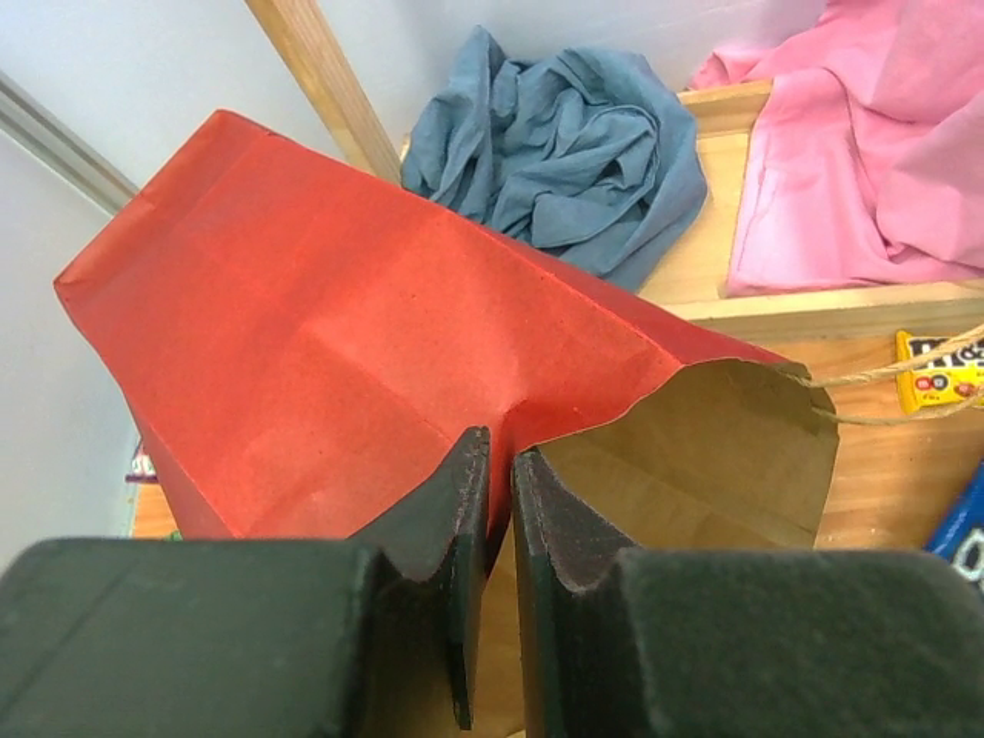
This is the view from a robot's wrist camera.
Operator: In comparison with the cloth located at (565, 152), is the packet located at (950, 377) positioned left or right in the photo?
Robot: right
Operator: Pick the bag located at (302, 326) as your reference: is the cloth located at (565, 152) to the left or to the right in the frame?
Robot: right
Operator: Taking the bag located at (302, 326) as the reference, is the packet closer or farther from the camera's point of view?
Robot: farther
Operator: If the gripper moves 6 in straight forward, do its fingertips overshoot the position level with the cloth located at (565, 152)?
Robot: no
Operator: In this photo, which way must the cloth located at (565, 152) travel vertically to reach the packet: up or down?
Robot: down
Operator: Which way, up or down in the image, would the bag located at (302, 326) have to slide to end up at the cloth located at (565, 152)?
Robot: up
